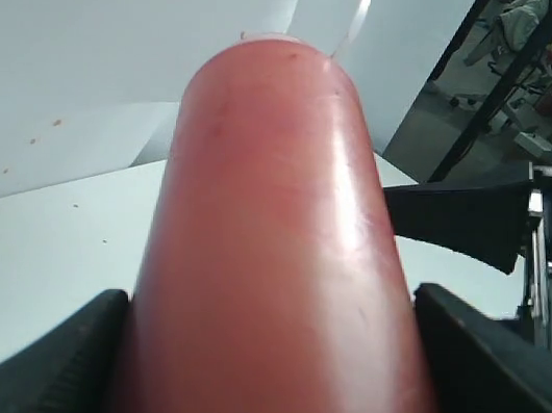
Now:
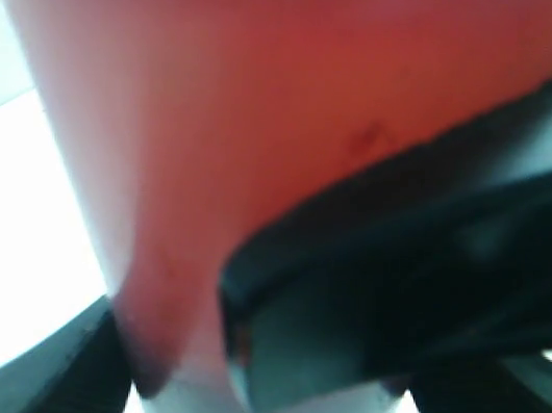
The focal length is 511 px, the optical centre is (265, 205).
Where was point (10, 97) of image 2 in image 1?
[52, 181]
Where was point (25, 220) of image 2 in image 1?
[24, 311]
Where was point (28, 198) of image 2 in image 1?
[35, 289]
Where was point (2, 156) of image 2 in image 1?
[24, 237]
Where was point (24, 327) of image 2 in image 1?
out of view
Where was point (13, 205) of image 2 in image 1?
[18, 292]
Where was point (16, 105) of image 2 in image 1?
[53, 189]
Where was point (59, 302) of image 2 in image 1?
out of view
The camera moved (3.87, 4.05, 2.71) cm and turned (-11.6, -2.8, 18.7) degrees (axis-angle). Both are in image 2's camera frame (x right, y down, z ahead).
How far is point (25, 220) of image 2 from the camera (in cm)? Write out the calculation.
Same point in image 1: (24, 311)
Lens distortion: small
With the camera's turn undone = (24, 311) rotated by (11.6, 2.8, -18.7) degrees = (89, 270)
Disparity in x = 89 - 25 = 64 px
Pixels from centre = 89 - 265 = -176 px
Depth = (focal length * move right - pixels from centre * move ahead) / disparity = (511 * 3.87 - (-176) * 2.71) / 64 = (1977.57 - (-476.96)) / 64 = 2454.53 / 64 = 38.4 cm
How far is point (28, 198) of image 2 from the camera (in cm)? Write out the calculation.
Same point in image 1: (35, 289)
Lens distortion: small
With the camera's turn undone = (35, 289) rotated by (11.6, 2.8, -18.7) degrees = (90, 248)
Disparity in x = 90 - 28 = 62 px
Pixels from centre = 90 - 265 = -175 px
Depth = (focal length * move right - pixels from centre * move ahead) / disparity = (511 * 3.87 - (-175) * 2.71) / 62 = (1977.57 - (-474.25)) / 62 = 2451.82 / 62 = 39.5 cm
